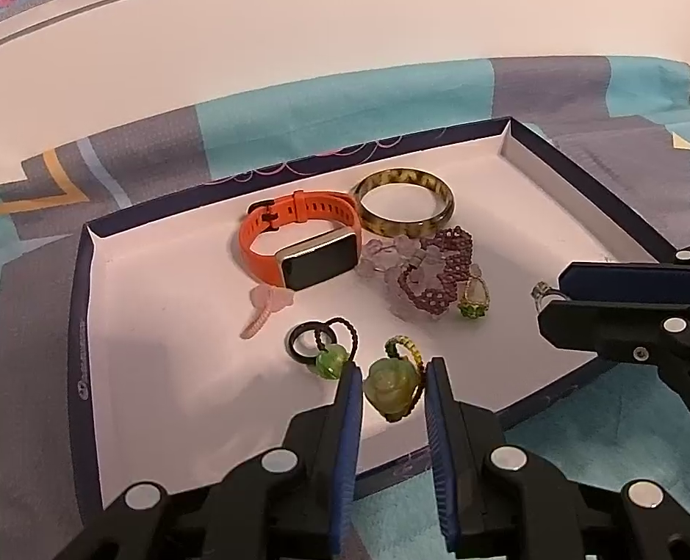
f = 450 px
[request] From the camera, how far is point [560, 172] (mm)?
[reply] The distance between the lens and point [560, 172] is 268 mm.
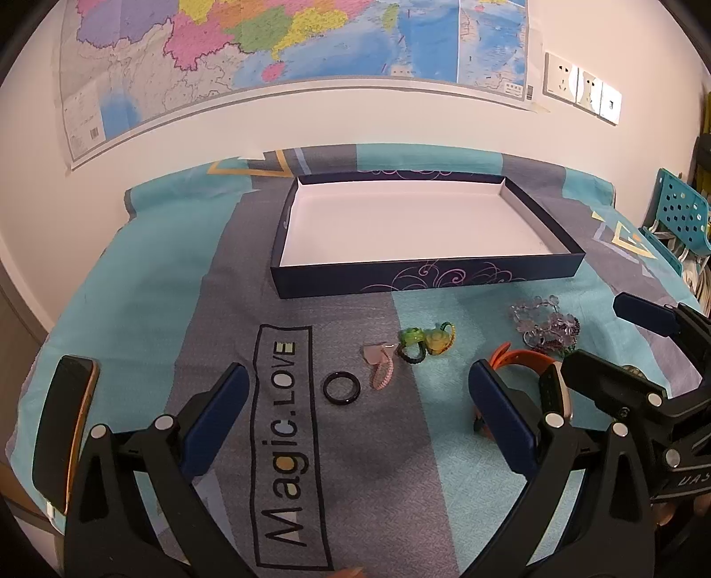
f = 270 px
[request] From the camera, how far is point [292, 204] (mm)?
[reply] The distance between the lens and point [292, 204] is 289 mm.
